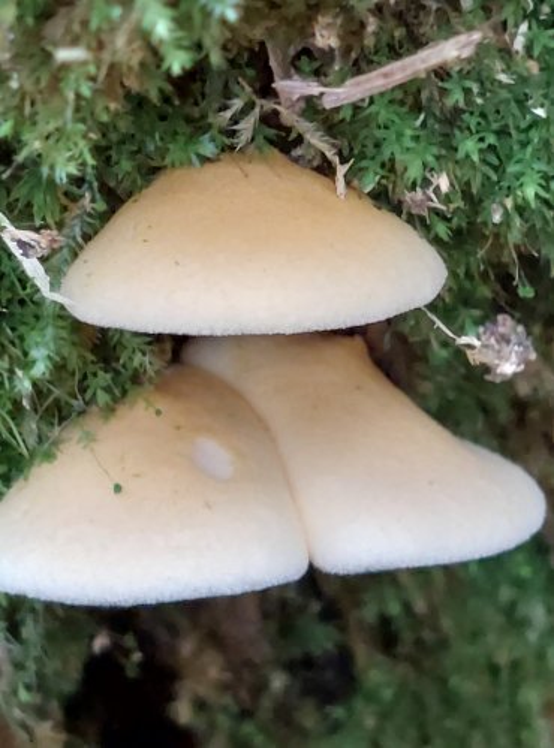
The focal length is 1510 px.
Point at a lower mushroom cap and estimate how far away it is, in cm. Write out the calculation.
Location: (372, 458)
Endpoints: (195, 341), (497, 551)
Apparent span = √((497 - 195)² + (551 - 341)²) = 368 px
Real span ≈ 4.3 cm
Depth = focal length · real span / apparent span = 1510 · 4.3 / 368 = 17.6 cm
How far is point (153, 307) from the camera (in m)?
0.154
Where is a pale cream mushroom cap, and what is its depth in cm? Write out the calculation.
Location: (250, 256)
Endpoints: (77, 259), (436, 253)
Apparent span = √((436 - 77)² + (259 - 253)²) = 359 px
Real span ≈ 3.8 cm
Depth = focal length · real span / apparent span = 1510 · 3.8 / 359 = 16.0 cm
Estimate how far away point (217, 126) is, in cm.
16.6
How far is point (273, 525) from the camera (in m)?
0.165
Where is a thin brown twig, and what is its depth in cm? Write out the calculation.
Location: (387, 72)
Endpoints: (280, 94), (484, 38)
Apparent span = √((484 - 280)² + (94 - 38)²) = 212 px
Real span ≈ 2.2 cm
Depth = focal length · real span / apparent span = 1510 · 2.2 / 212 = 15.7 cm
